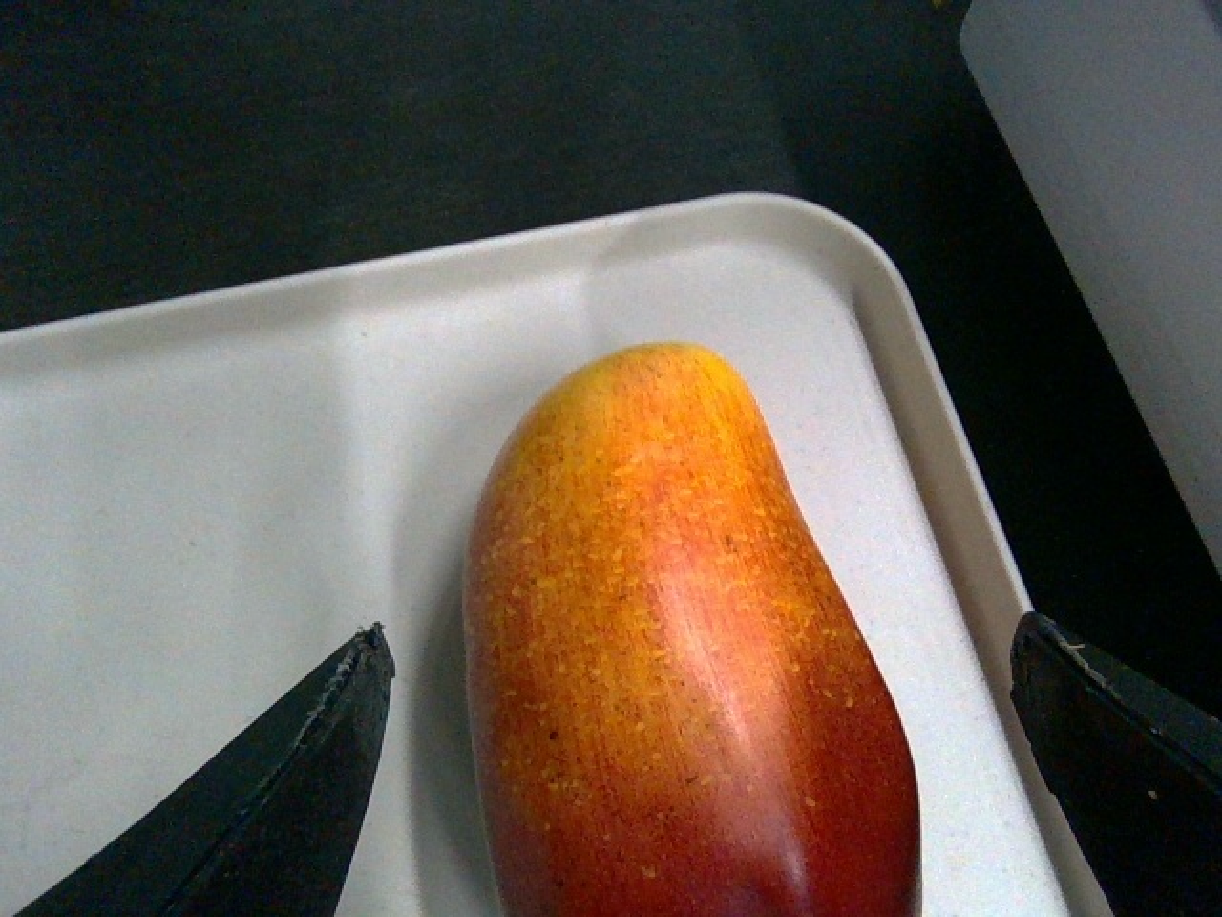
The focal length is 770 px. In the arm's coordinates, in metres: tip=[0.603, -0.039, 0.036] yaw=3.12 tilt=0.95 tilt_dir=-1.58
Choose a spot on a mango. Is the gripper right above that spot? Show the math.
Mango: at (688, 631)
Where the gripper would land: (698, 648)
Gap right in the picture ≈ -0.002 m
Gap up in the picture ≈ 0.001 m
Picture right, in the arm's axes = (cos(yaw), sin(yaw)) = (cos(3.12), sin(3.12)) = (-1.000, 0.022)
Picture up, in the arm's axes = (-sin(yaw), cos(yaw)) = (-0.022, -1.000)
Move = gap right × picture right + gap up × picture up = -0.002 × (-1.000, 0.022) + 0.001 × (-0.022, -1.000) = (0.002, -0.001) m
Target = tip + move = (0.603, -0.039) + (0.002, -0.001) = (0.605, -0.040) m
Distance to move = √(0.002² + (-0.001)²) = 0.002 m
Lined up (within 0.02 m)? 0.002 < 0.02, so yes
